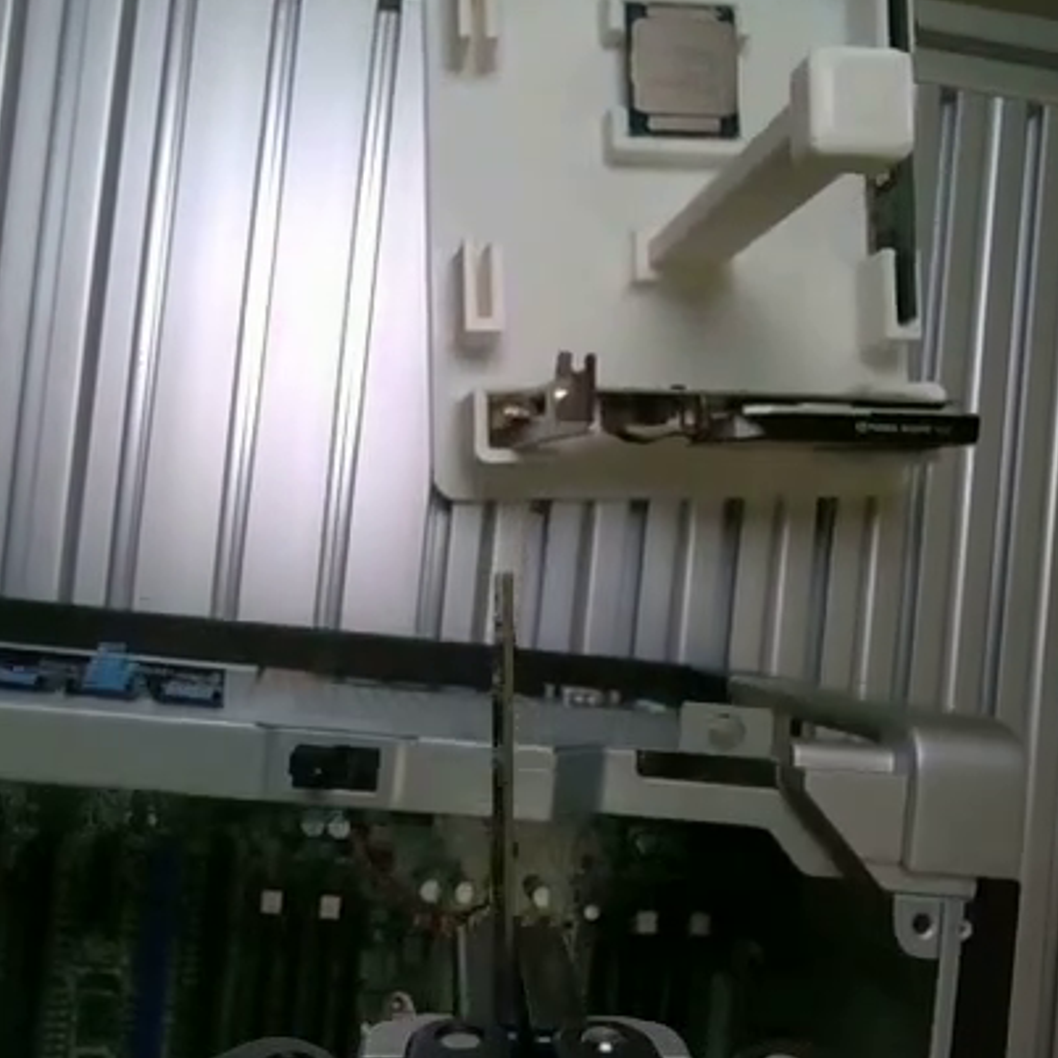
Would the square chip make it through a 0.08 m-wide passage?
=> yes
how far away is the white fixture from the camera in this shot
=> 0.402 m
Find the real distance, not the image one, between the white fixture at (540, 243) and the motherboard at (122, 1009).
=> 0.325 m
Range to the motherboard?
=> 0.371 m
